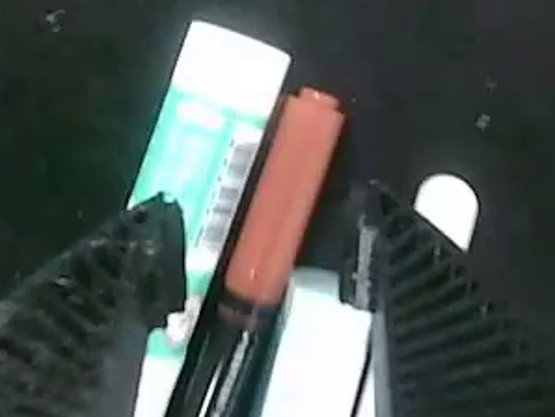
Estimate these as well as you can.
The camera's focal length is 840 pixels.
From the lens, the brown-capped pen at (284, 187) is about 6 in away.
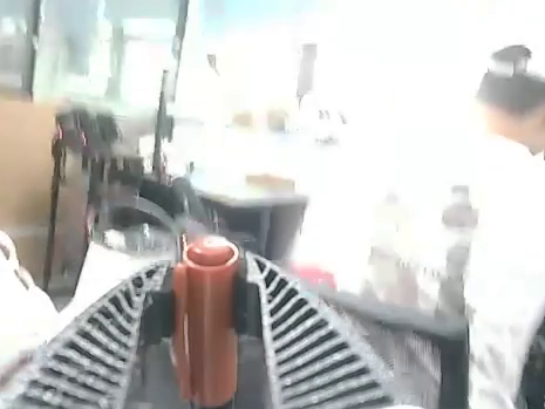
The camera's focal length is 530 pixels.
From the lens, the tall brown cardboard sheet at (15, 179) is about 89 in away.
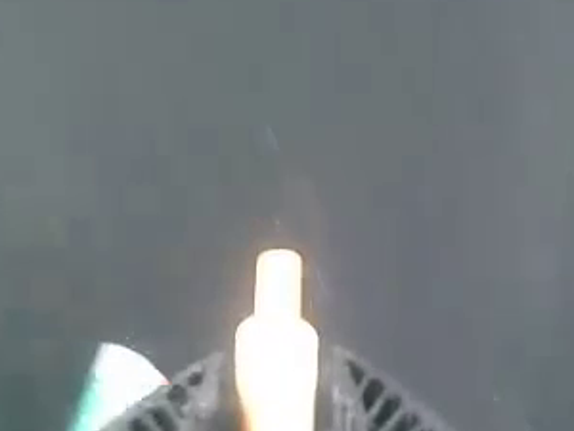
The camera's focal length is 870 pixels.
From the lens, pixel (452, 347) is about 14 in away.
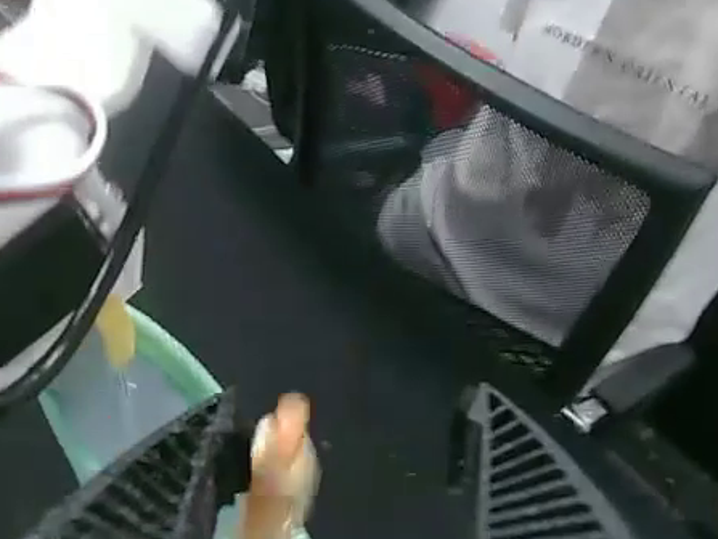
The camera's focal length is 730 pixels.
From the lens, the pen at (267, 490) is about 5 in away.
